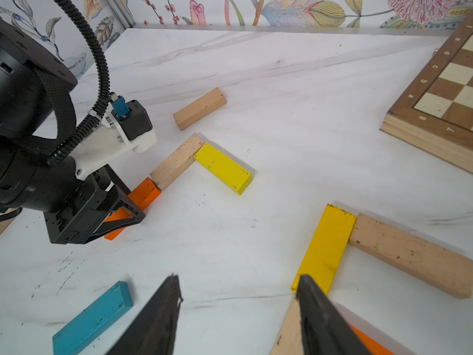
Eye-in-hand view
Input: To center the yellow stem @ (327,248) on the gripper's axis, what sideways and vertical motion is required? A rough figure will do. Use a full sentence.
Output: The alignment correction needed for the yellow stem @ (327,248) in the gripper's frame is 3in to the right and 3in down.
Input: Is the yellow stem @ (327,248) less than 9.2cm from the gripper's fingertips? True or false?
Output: False.
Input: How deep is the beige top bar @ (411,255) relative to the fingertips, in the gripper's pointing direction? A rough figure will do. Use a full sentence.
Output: The beige top bar @ (411,255) lies ahead of the gripper tips, along the gripper axis, by 3in.
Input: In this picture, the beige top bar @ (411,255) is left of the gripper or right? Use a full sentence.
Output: With the gripper as reference, the beige top bar @ (411,255) sits to the right.
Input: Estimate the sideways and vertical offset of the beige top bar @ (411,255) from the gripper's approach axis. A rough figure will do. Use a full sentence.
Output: Aligning the claw with the beige top bar @ (411,255) in the tool frame takes 6in to the right and 3in down.
